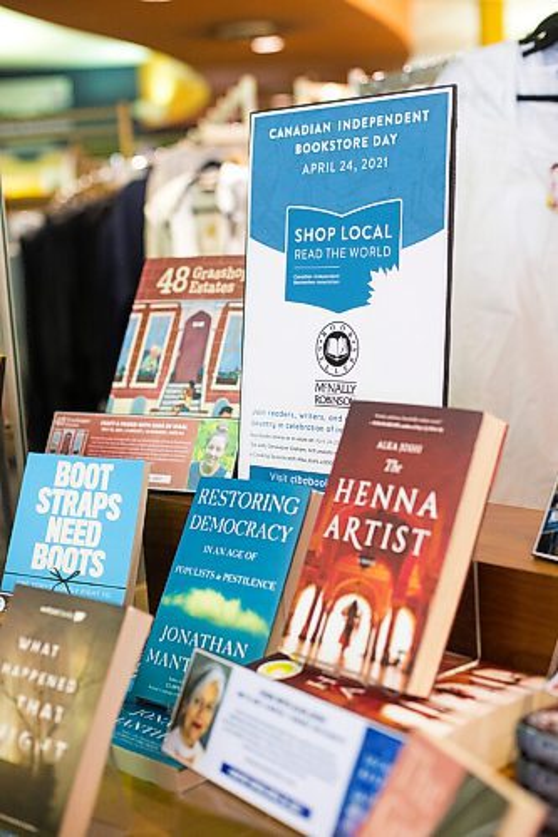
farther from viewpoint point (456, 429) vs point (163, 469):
Point (163, 469).
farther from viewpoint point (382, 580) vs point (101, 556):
Point (101, 556).
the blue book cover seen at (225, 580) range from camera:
132 centimeters.
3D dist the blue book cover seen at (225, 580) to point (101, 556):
11 centimeters.
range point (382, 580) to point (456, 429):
12 centimeters.
